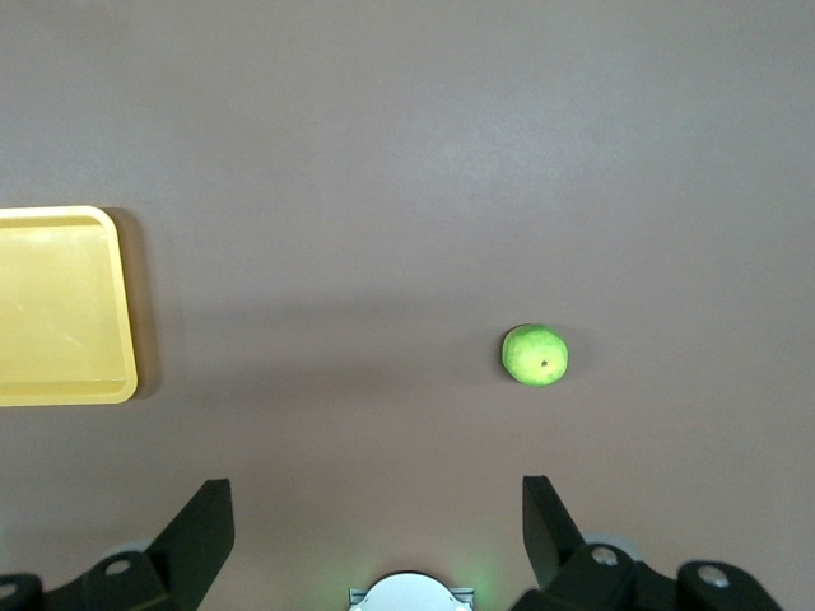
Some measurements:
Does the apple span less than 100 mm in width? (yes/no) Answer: yes
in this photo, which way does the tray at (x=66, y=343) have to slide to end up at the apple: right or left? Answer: right
